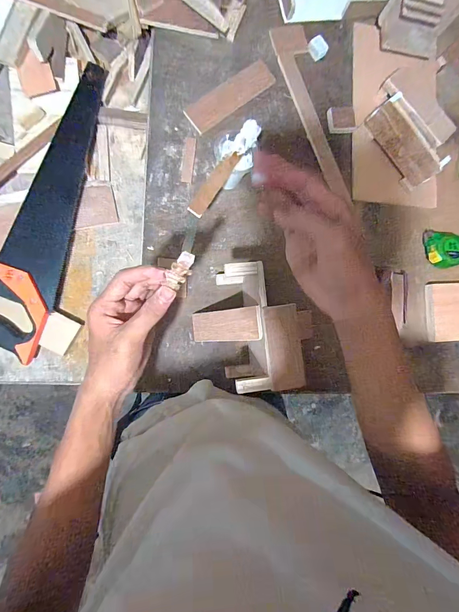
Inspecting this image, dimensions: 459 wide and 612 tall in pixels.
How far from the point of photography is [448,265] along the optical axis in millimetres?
595

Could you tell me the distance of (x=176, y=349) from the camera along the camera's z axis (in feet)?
1.744

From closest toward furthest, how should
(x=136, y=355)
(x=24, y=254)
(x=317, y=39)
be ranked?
(x=136, y=355), (x=24, y=254), (x=317, y=39)

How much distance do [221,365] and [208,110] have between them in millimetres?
468

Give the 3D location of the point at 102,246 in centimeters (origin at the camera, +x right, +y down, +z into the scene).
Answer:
(-23.5, -11.1, 56.3)

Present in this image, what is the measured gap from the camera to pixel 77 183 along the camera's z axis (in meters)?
0.544

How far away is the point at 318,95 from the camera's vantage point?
59.5 centimetres

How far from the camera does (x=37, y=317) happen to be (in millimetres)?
512

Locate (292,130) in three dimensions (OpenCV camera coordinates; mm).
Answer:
(121, -339, 587)

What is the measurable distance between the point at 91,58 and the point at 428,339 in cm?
82.1

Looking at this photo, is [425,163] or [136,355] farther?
[425,163]

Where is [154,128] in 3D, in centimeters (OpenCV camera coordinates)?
(-13.4, -31.5, 53.9)

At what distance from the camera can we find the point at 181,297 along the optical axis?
53.2 cm

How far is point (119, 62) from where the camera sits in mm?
572

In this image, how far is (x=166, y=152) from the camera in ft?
1.770

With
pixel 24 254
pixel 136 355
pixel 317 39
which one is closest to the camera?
pixel 136 355

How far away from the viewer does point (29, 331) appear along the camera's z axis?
52.2 cm

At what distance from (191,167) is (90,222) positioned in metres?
0.210

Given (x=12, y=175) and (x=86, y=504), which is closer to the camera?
(x=86, y=504)

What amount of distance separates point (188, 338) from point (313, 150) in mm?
433

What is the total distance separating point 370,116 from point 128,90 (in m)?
0.459

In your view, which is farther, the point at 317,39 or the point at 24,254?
the point at 317,39

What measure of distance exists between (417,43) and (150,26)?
0.527 meters
